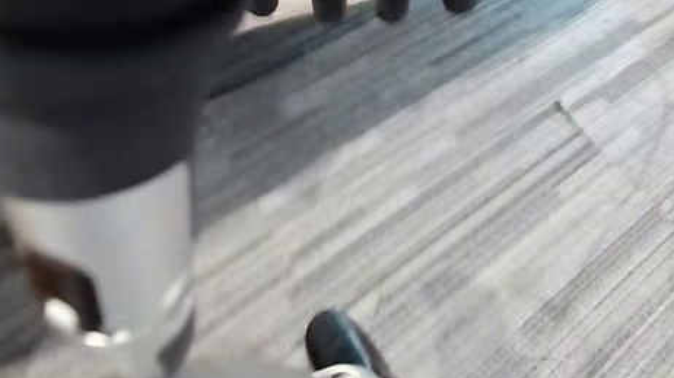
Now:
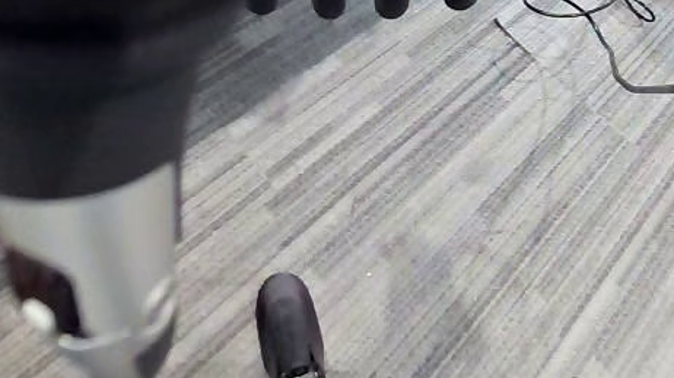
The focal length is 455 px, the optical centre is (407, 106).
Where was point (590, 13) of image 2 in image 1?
moved
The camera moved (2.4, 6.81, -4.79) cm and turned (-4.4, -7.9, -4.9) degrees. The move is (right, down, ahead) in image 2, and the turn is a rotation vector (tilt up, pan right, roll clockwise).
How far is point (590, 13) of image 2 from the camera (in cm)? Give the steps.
Match in image 1: it moved, so can't triangulate
Depth by eye ≈ 7.0 cm
